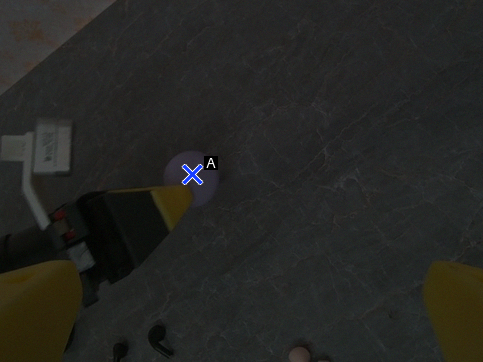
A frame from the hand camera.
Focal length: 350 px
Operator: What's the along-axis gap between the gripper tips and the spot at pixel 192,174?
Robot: 18.8 centimetres
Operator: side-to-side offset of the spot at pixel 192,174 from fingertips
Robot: 5.0 centimetres left
